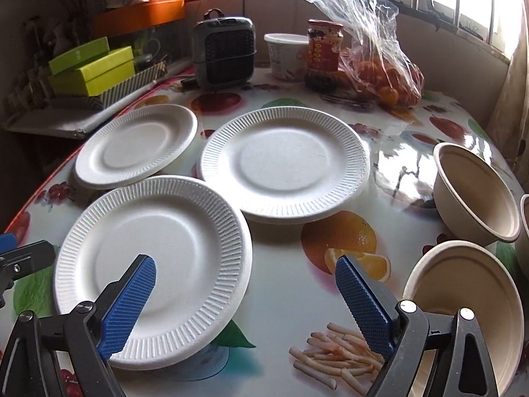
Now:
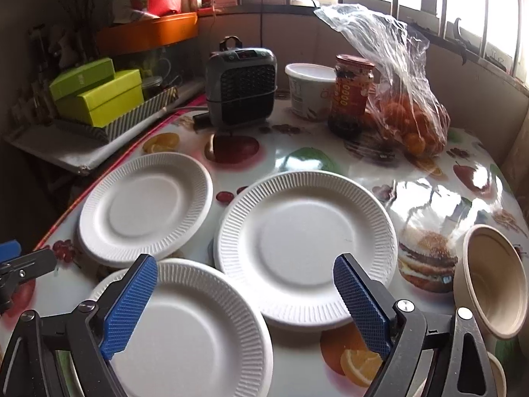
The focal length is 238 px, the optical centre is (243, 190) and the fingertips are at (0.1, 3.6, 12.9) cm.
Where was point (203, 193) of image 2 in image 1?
[188, 128]
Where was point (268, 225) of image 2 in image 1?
[248, 147]
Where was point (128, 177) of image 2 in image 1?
[121, 127]
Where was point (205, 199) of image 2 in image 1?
[190, 131]
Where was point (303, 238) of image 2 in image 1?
[280, 155]
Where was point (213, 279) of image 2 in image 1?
[196, 186]
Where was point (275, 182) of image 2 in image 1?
[253, 116]
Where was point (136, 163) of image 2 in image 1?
[129, 116]
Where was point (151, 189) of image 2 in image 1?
[142, 132]
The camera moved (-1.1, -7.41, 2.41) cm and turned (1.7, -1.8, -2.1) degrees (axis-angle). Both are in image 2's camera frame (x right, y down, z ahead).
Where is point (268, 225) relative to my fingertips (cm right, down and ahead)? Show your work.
In image 1: (248, 147)
Lens distortion: small
Corrected for the turn = (248, 147) rotated by (-1.7, 1.8, 2.1) degrees = (257, 155)
Disparity in y = 155 - 225 = -70 px
Pixels from centre = 155 - 190 = -35 px
Depth = (focal length * move down - pixels from centre * move ahead) / disparity = (238 * (-7.41) - (-35) * 2.41) / (-70) = (-1763.58 - (-84.35)) / (-70) = -1679.23 / (-70) = 24.0 cm
Right of the camera = (x - centre x) * depth / focal length = (268 - 243) * 24.0 / 238 = 2.5 cm
Down from the camera = (y - centre y) * depth / focal length = (225 - 190) * 24.0 / 238 = 3.5 cm
From the fingertips = (right, down, depth) - fingertips = (2.5, 3.5, 24.0) - (0.1, 3.6, 12.9) = (2.4, -0.1, 11.1) cm
Between the fingers? no
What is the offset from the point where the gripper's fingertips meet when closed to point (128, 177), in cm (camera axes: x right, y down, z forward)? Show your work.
In image 1: (121, 127)
Lens distortion: too large to triangulate
Depth: about 30.0 cm
Right of the camera: about -15.9 cm
Down from the camera: about -1.8 cm
From the fingertips = (right, down, depth) - fingertips = (-15.9, -1.8, 30.0) - (0.1, 3.6, 12.9) = (-16.0, -5.4, 17.1) cm
Between the fingers? no
